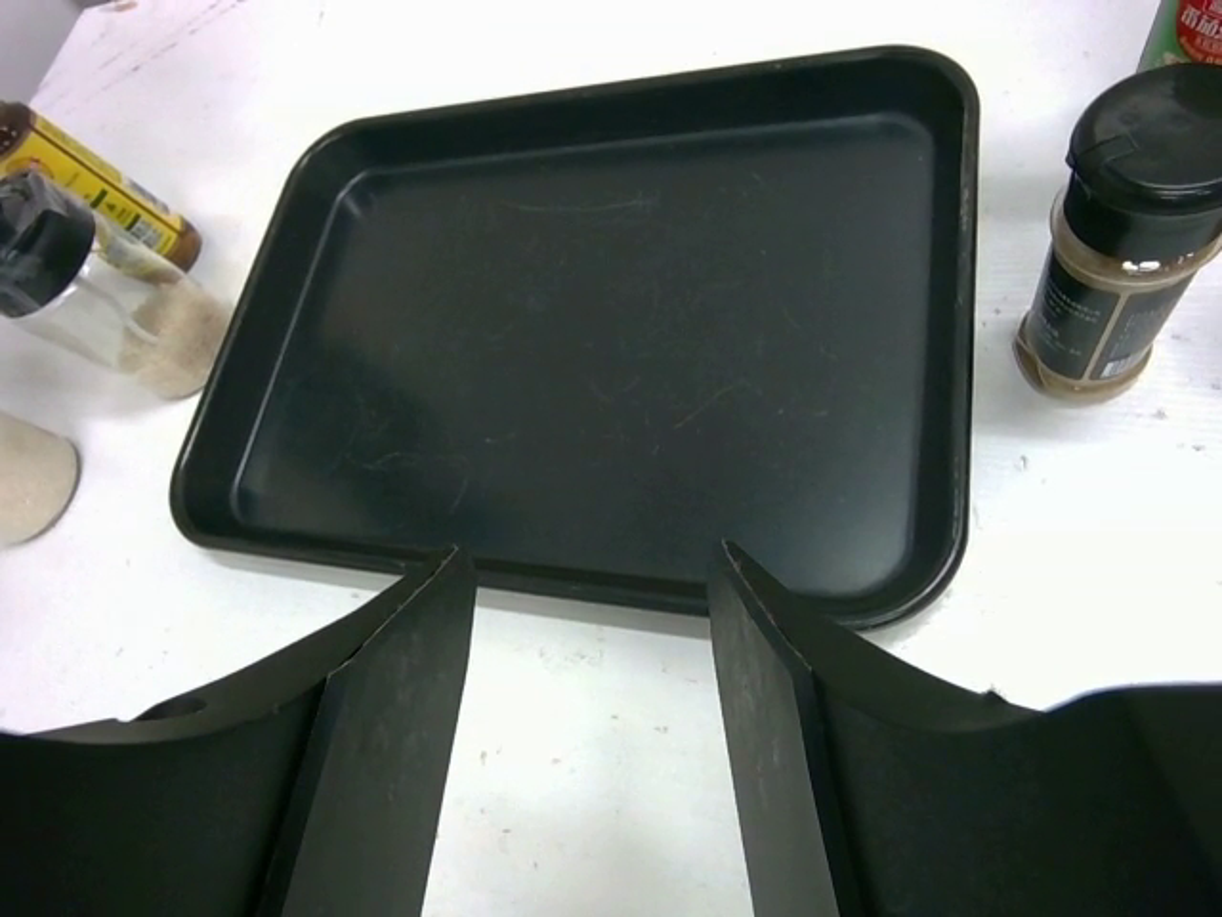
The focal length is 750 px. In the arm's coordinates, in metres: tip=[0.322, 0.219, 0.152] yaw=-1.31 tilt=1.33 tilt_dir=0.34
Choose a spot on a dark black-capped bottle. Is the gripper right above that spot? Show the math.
Dark black-capped bottle: pixel (1127, 249)
Where the gripper would land: (729, 672)
Gap right in the image ≈ 0.124 m
Gap up in the image ≈ 0.079 m
Image right, in the arm's axes = (cos(yaw), sin(yaw)) = (cos(-1.31), sin(-1.31)) = (0.258, -0.966)
Image up, in the arm's axes = (-sin(yaw), cos(yaw)) = (0.966, 0.258)
Move = gap right × image right + gap up × image up = 0.124 × (0.258, -0.966) + 0.079 × (0.966, 0.258) = (0.108, -0.099) m
Target = tip + move = (0.322, 0.219) + (0.108, -0.099) = (0.430, 0.120) m
Length of the move = √(0.108² + (-0.099)²) = 0.147 m
Lined up (within 0.02 m)? 0.147 ≥ 0.02, so no
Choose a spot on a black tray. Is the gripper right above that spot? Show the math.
Black tray: pixel (611, 325)
Where the gripper would land: (729, 672)
Gap right in the image ≈ -0.039 m
Gap up in the image ≈ 0.150 m
Image right, in the arm's axes = (cos(yaw), sin(yaw)) = (cos(-1.31), sin(-1.31)) = (0.258, -0.966)
Image up, in the arm's axes = (-sin(yaw), cos(yaw)) = (0.966, 0.258)
Move = gap right × image right + gap up × image up = -0.039 × (0.258, -0.966) + 0.150 × (0.966, 0.258) = (0.135, 0.076) m
Target = tip + move = (0.322, 0.219) + (0.135, 0.076) = (0.457, 0.295) m
Length of the move = √(0.135² + 0.076²) = 0.155 m
Lined up (within 0.02 m)? 0.155 ≥ 0.02, so no
